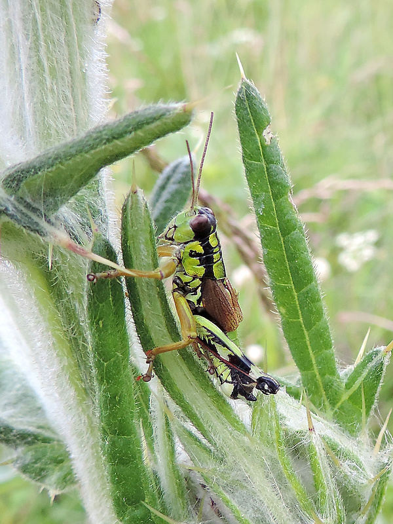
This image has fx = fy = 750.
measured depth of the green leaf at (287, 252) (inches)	3.0
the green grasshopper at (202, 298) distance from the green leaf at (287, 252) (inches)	1.0
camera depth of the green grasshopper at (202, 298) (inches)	3.9
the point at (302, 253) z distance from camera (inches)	3.0
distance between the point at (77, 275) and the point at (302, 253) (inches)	0.9
